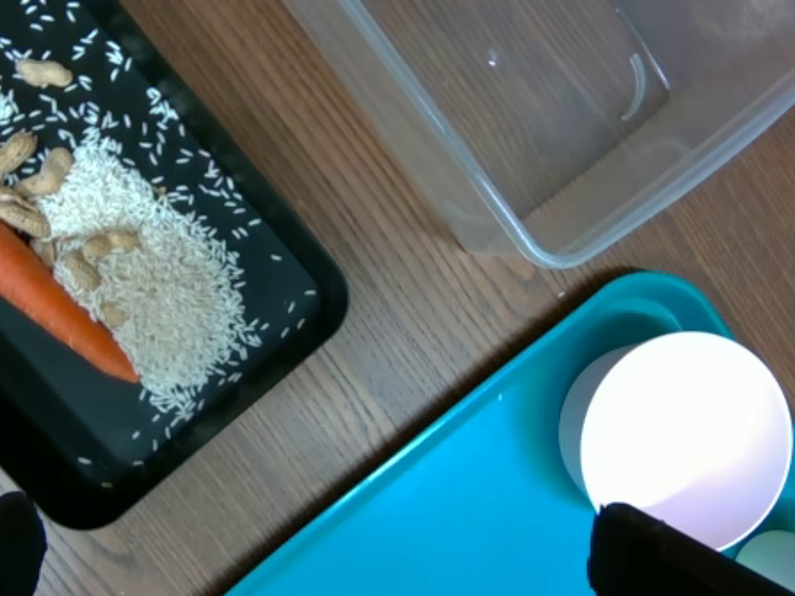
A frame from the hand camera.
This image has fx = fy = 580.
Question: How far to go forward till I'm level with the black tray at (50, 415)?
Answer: 18.6 cm

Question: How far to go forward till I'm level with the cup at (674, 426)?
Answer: 20.2 cm

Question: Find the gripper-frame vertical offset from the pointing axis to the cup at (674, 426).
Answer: Down by 12.9 cm

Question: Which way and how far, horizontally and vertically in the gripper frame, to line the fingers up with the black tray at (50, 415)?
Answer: Left by 14.5 cm / down by 11.1 cm

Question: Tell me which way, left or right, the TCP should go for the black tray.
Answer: Left

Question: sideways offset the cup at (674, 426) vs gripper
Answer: Right by 20.7 cm

